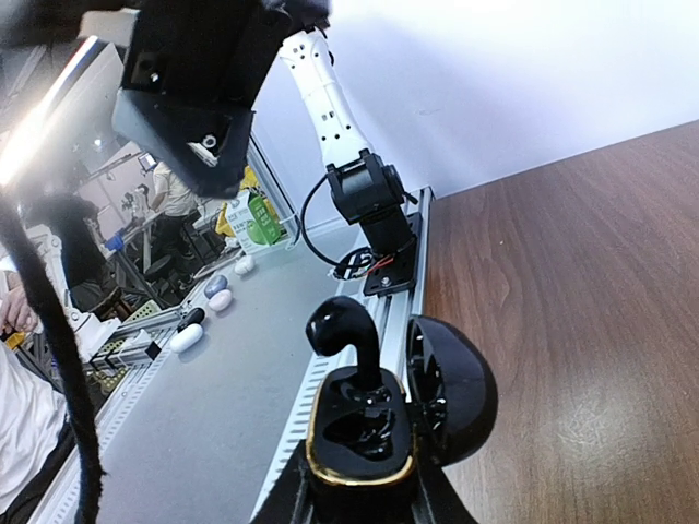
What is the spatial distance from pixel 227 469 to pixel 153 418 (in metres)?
0.21

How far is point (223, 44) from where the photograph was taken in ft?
0.45

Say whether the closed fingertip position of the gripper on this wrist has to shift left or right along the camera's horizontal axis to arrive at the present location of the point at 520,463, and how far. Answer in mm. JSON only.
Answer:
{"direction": "right", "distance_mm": 111}

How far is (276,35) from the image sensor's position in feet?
0.48

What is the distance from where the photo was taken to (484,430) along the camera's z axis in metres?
0.08

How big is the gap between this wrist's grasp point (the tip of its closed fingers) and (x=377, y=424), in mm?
22

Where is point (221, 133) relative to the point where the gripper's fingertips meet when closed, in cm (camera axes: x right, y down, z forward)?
(-5.9, -10.9, 5.5)

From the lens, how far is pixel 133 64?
0.393 ft

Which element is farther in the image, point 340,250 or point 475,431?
point 340,250

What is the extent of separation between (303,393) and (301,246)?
0.40 meters

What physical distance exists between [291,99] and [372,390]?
65.2 cm

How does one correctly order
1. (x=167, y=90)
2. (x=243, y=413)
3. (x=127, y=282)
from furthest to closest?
1. (x=127, y=282)
2. (x=243, y=413)
3. (x=167, y=90)

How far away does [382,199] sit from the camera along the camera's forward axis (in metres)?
0.46

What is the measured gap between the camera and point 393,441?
0.07 m

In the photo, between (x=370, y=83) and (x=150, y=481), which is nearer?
(x=150, y=481)

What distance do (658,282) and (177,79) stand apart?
391mm

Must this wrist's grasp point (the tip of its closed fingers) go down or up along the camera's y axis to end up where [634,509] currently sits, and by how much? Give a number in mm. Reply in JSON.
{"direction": "down", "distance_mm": 93}

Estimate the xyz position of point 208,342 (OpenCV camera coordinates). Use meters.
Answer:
(-0.239, 0.135, 0.563)

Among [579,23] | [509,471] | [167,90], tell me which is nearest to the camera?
[167,90]

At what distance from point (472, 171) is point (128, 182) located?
3787mm

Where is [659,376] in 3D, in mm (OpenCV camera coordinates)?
(222, 85, 198)

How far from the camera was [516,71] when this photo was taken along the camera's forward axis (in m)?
0.53

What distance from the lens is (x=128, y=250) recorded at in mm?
3201

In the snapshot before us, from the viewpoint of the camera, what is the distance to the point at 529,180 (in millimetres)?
536

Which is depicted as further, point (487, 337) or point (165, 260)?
point (165, 260)

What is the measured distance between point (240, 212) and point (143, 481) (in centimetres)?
58.3

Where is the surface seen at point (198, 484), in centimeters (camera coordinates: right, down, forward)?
(-16.0, 22.9, 30.7)
